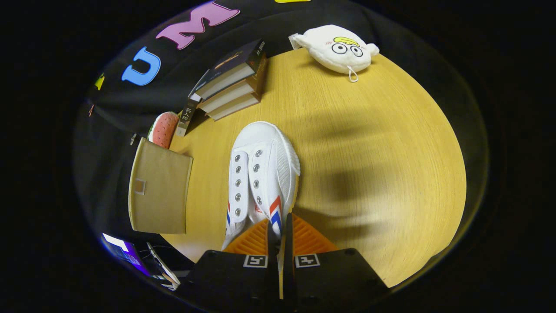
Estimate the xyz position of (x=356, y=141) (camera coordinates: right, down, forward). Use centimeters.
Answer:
(10.6, -3.3, 18.1)

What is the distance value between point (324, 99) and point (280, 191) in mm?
207

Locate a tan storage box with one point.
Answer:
[158, 191]

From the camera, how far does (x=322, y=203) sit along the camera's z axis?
0.179 meters

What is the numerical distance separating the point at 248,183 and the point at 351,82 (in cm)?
27.2

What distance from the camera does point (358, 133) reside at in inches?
7.20

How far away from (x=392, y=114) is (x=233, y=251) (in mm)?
271

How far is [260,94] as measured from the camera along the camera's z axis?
316 mm

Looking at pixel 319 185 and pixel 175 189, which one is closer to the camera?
pixel 319 185

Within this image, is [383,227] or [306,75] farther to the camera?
[306,75]

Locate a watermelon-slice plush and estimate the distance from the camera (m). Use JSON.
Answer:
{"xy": [164, 129], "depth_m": 0.512}

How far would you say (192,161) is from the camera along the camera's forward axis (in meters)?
0.366

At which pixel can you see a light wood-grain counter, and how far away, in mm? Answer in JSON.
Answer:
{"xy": [369, 143], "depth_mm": 171}

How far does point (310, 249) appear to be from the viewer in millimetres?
78

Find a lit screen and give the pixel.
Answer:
(123, 250)

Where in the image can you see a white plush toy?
(336, 47)

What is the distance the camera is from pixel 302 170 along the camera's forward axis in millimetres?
209

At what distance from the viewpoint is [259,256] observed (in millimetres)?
65

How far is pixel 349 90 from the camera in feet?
0.689

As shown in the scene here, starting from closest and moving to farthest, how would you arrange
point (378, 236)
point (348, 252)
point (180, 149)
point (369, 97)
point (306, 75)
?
point (348, 252) < point (378, 236) < point (369, 97) < point (306, 75) < point (180, 149)

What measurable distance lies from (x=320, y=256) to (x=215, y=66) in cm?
49.7

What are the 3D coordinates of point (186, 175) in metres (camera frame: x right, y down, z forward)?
(-0.271, 0.044, 0.337)

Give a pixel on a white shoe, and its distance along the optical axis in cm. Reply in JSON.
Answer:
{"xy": [260, 178], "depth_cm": 13.9}
